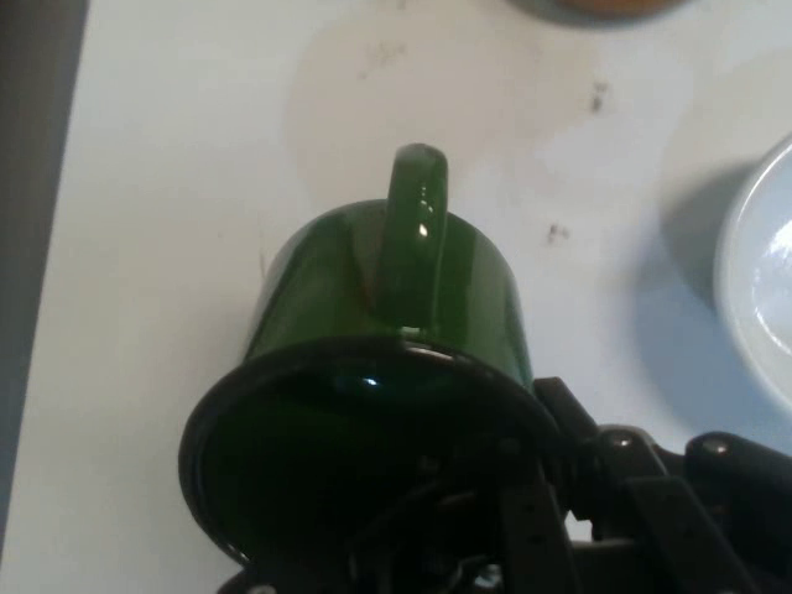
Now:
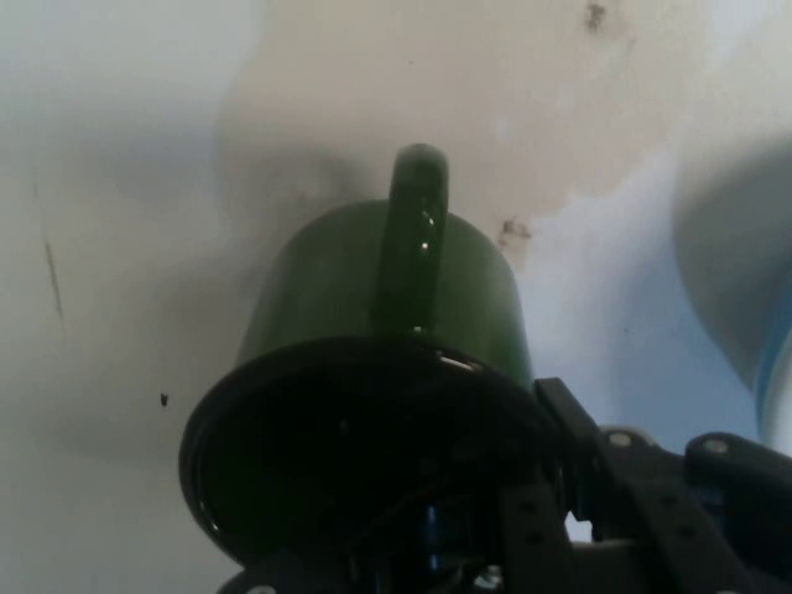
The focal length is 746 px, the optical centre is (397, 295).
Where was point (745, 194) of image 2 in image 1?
[707, 196]
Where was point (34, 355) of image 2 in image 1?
[242, 322]
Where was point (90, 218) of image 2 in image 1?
[289, 228]
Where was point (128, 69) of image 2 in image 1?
[320, 139]
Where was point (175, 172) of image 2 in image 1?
[343, 198]
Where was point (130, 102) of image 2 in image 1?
[320, 157]
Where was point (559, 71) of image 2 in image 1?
[579, 126]
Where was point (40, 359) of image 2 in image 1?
[246, 324]
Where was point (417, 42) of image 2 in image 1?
[491, 114]
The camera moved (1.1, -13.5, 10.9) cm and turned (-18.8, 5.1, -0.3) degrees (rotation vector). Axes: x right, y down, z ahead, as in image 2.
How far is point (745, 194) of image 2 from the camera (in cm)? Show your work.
In image 1: (707, 196)
Lens distortion: small
With the camera's turn undone = (707, 196) rotated by (18.8, -5.1, 0.3) degrees = (660, -65)
Parallax in y = -65 − 194 = -259 px
Pixels from centre = -65 − 295 = -360 px
Depth = (focal length × move down − pixels from centre × move ahead) / parallax = (746 × (-13.5) − (-360) × 10.9) / (-259) = (-10071 − (-3924)) / (-259) = -6147 / (-259) = 23.7 cm
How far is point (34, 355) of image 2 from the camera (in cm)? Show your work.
In image 1: (242, 322)
Lens distortion: small
With the camera's turn undone = (242, 322) rotated by (18.8, -5.1, 0.3) degrees = (163, 67)
Parallax in y = 67 − 355 = -288 px
Pixels from centre = 67 − 295 = -228 px
Depth = (focal length × move down − pixels from centre × move ahead) / parallax = (746 × (-13.5) − (-228) × 10.9) / (-288) = (-10071 − (-2485.2)) / (-288) = -7585.8 / (-288) = 26.3 cm
